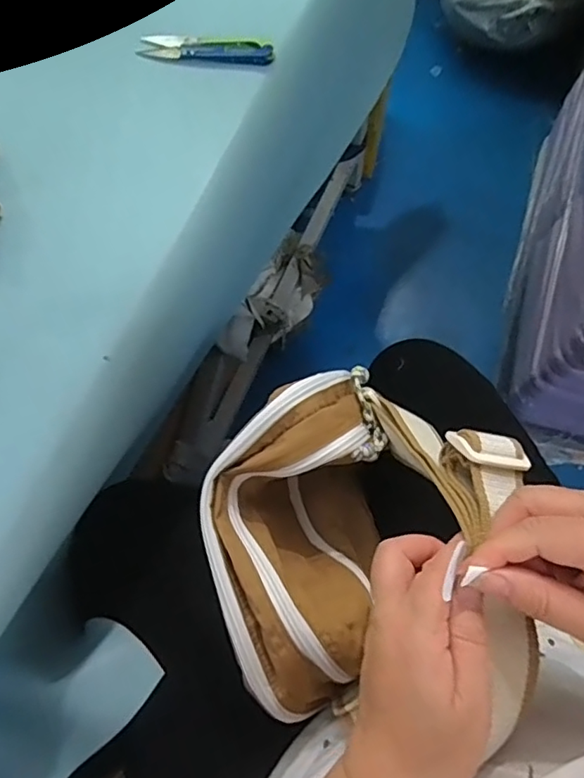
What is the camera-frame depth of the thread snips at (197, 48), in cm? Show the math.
Edge pixels: (140, 47), (274, 53)
Real span across the line of sight ≈ 11.4 cm
Span in the image = √((274 - 140)² + (53 - 47)²) = 134 px
Focal length ≈ 550 px
Distance = focal length · real span / span in the image = 550 · 11.4 / 134 = 46.8 cm
